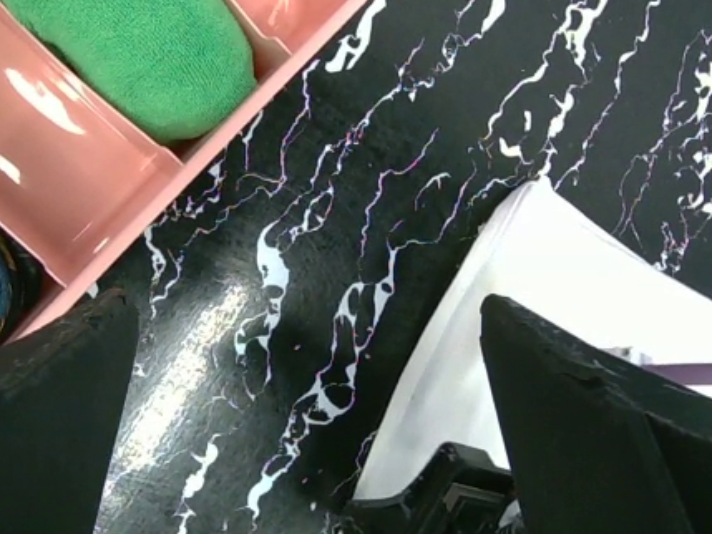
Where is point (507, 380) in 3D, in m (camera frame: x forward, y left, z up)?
(0.141, -0.032, -0.024)

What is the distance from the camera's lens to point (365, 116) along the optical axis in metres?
0.34

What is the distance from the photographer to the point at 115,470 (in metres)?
0.31

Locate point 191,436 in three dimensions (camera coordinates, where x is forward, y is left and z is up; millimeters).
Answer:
(320, 81, -84)

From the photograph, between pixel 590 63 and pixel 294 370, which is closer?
pixel 294 370

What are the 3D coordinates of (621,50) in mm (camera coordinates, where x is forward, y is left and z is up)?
(391, -160, 131)

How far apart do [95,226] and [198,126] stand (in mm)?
82

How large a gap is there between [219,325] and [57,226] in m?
0.09

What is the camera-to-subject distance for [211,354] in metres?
0.32

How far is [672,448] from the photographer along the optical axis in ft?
0.25

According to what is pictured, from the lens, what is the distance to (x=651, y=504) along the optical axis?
0.08m

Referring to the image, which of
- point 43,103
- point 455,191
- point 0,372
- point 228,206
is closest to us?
point 0,372

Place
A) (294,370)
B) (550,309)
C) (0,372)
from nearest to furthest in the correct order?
(0,372) < (294,370) < (550,309)

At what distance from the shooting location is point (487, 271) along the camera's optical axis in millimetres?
360

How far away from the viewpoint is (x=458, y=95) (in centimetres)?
35.5

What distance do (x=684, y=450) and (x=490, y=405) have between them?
12.26 inches

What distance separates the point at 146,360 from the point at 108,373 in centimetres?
18.9

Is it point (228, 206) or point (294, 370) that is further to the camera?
point (294, 370)

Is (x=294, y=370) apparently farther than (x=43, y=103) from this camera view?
Yes

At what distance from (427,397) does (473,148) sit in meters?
0.14

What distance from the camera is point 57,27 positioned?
21.4 cm

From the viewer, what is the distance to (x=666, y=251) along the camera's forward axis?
415 mm

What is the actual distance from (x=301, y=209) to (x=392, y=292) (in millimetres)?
68
